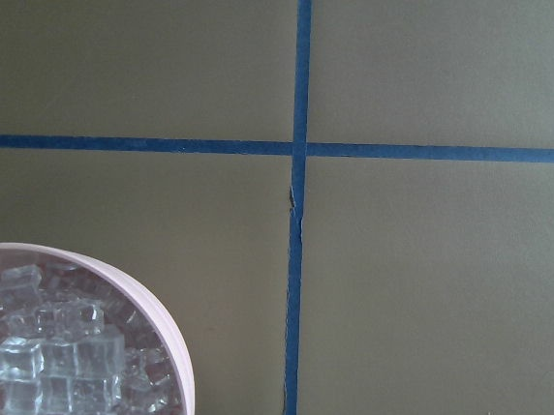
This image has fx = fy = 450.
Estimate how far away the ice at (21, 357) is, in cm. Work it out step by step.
Real size ≈ 2.6 cm
Edges: (21, 338), (21, 378)
Size in the image = 378 - 338 = 40 px
Distance from the camera = focal length × real size / size in the image = 450 × 2.6 / 40 = 29.2 cm
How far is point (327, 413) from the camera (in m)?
0.345
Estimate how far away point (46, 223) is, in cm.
34.5
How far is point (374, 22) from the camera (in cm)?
33.1
